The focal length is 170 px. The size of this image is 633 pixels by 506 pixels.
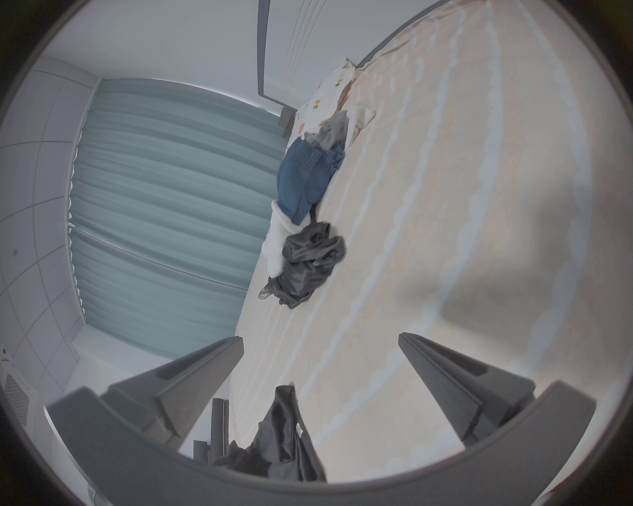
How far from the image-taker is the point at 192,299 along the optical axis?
1593 millimetres

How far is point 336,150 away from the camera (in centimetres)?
35.4

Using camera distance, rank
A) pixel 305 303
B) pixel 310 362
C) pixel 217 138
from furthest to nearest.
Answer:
pixel 217 138
pixel 305 303
pixel 310 362

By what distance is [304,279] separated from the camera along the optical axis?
276mm

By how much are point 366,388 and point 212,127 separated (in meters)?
1.80

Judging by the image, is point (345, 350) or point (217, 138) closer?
point (345, 350)

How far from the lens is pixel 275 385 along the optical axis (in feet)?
1.07

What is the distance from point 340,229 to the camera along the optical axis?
0.935ft

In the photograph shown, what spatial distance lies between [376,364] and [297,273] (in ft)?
0.62

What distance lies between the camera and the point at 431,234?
132 millimetres

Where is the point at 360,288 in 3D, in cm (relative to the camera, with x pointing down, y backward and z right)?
(4.1, -19.9, 5.3)

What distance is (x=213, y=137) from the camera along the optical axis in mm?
1149

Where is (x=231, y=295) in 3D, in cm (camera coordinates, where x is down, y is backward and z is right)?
(45.6, -172.7, -92.1)

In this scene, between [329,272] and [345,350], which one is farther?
[329,272]

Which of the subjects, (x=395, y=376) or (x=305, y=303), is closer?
(x=395, y=376)

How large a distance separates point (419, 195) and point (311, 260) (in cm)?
17.8

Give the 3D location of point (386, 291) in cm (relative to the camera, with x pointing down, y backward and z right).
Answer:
(3.8, -16.2, 7.1)

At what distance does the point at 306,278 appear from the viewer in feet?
0.88

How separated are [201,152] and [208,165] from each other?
0.439 feet

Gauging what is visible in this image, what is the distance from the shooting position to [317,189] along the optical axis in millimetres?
391

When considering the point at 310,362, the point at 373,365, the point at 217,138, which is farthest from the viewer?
the point at 217,138

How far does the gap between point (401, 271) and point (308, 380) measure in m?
0.21

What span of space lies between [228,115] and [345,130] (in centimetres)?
144.8
